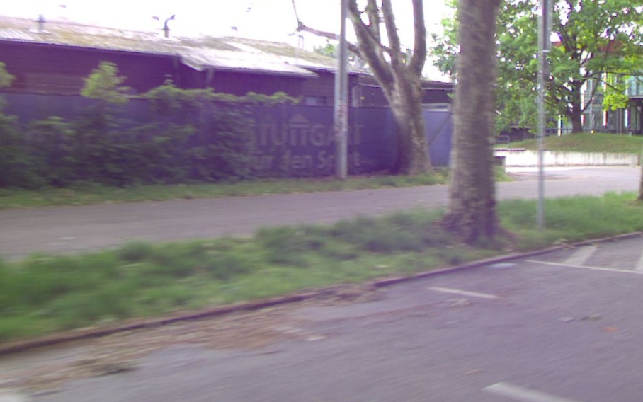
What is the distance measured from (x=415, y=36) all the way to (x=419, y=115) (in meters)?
2.27

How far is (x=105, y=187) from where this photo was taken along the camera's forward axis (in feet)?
45.2

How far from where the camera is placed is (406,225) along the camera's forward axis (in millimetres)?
11030

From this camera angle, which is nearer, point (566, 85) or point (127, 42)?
point (127, 42)

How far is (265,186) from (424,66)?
23.0 ft

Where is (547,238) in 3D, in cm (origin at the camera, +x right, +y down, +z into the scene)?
(358, 56, 1122)

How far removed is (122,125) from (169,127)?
1124mm

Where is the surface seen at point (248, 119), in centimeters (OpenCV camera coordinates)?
(-185, -198, 1767)

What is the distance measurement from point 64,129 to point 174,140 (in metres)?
2.55

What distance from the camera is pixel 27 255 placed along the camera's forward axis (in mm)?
8107

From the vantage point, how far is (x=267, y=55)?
24.9 metres

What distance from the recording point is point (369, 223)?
11.2 meters

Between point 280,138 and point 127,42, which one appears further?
point 127,42

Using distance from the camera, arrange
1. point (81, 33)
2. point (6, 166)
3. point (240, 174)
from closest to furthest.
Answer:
point (6, 166), point (240, 174), point (81, 33)

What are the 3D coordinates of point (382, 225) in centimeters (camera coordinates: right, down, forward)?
(94, 35, 1104)

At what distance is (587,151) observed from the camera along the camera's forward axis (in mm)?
35102

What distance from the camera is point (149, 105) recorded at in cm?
1593

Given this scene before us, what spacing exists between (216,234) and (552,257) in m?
4.83

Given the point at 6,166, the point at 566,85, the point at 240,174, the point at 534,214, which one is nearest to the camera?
the point at 534,214

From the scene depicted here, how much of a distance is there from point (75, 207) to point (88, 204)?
1.11 ft

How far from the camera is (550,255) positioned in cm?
1051

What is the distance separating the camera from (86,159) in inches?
595

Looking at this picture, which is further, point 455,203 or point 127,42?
point 127,42
